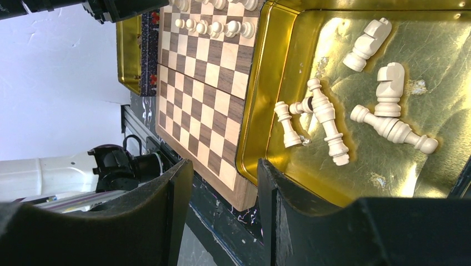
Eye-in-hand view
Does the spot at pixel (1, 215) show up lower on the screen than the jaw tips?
yes
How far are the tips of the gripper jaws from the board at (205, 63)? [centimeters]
22.0
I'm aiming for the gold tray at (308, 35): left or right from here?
right
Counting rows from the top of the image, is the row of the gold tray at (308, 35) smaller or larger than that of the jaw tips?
smaller
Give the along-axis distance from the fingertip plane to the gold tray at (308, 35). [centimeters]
13.5
